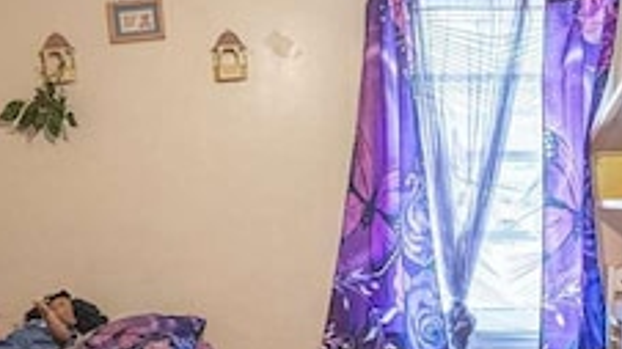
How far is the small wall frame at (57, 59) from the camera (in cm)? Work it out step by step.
Endpoints: (57, 31), (57, 86)
True size ≈ 21.3 cm
Size in pixels = 86 - 31 = 55 px
Focal length ≈ 800 px
Distance from the camera = focal length × true size / size in pixels = 800 × 21.3 / 55 = 309.8 cm
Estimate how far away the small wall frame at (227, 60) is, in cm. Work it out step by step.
Endpoints: (229, 29), (229, 84)
True size ≈ 21.5 cm
Size in pixels = 84 - 29 = 55 px
Distance from the camera = focal length × true size / size in pixels = 800 × 21.5 / 55 = 312.7 cm
